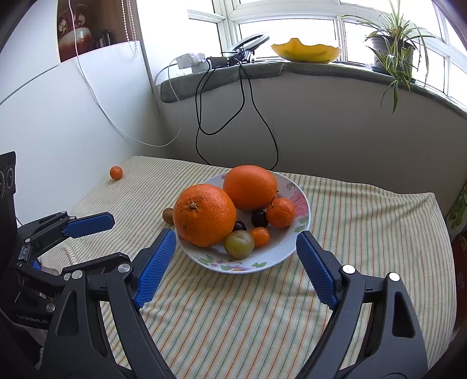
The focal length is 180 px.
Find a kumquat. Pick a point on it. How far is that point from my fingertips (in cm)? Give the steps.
Where the fingertips would meet: at (236, 234), depth ≈ 12.9 cm
Kumquat: at (260, 236), depth ≈ 20.3 cm
Ahead = object depth − fingertip depth = 20.3 − 12.9 = 7.4 cm
Right of the fingertips ≈ 2.9 cm
Down from the fingertips ≈ 2.4 cm
Straight-line distance = √(ahead² + right² + down²) = √(7.4² + 2.9² + 2.4²) = 8.3 cm
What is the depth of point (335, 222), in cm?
22.0
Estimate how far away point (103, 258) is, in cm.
8.6
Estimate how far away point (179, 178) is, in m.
0.365
